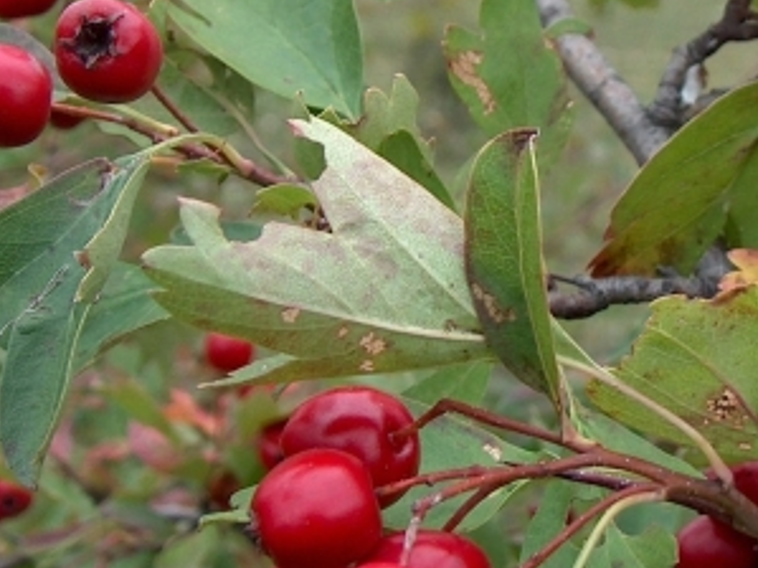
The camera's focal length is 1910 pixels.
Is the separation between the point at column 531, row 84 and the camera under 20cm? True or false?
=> True
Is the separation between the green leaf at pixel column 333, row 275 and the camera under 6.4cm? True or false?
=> False
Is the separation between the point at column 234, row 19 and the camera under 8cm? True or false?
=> False
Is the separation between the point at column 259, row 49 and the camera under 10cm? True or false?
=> False
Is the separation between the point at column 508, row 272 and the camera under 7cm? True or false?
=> False
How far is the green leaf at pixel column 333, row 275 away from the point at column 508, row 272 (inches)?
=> Roughly 0.5in in a straight line.
